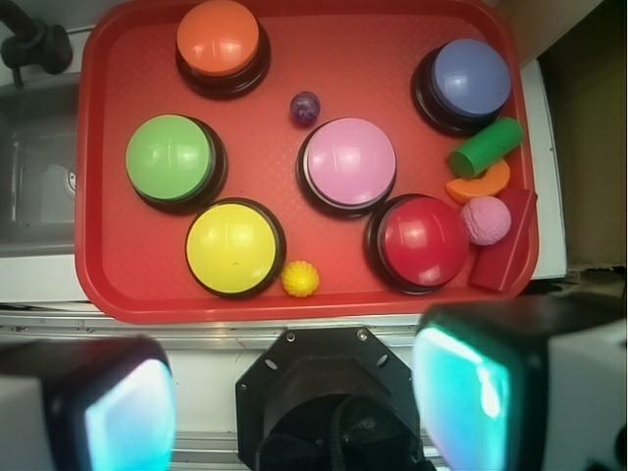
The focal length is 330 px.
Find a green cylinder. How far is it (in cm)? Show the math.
Position in the image: (486, 147)
Edge pixels: (452, 172), (520, 124)
Size in pixels = sqrt((520 - 452)^2 + (172 - 124)^2) = 83 px
True size: about 6.8 cm
Depth = focal length * true size / size in pixels = 330 * 6.8 / 83 = 27.0 cm
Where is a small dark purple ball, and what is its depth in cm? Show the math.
Position in the image: (306, 107)
Edge pixels: (305, 91), (305, 128)
Size in pixels = 128 - 91 = 37 px
True size: about 2.9 cm
Depth = focal length * true size / size in pixels = 330 * 2.9 / 37 = 25.9 cm
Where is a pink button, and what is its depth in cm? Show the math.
Position in the image: (348, 164)
Edge pixels: (316, 130), (384, 198)
Size in pixels = sqrt((384 - 316)^2 + (198 - 130)^2) = 96 px
True size: about 7.7 cm
Depth = focal length * true size / size in pixels = 330 * 7.7 / 96 = 26.5 cm
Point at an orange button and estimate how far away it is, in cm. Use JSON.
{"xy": [221, 38], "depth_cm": 25.7}
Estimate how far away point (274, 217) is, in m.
0.27
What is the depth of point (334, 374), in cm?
21.8
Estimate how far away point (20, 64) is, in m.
0.27
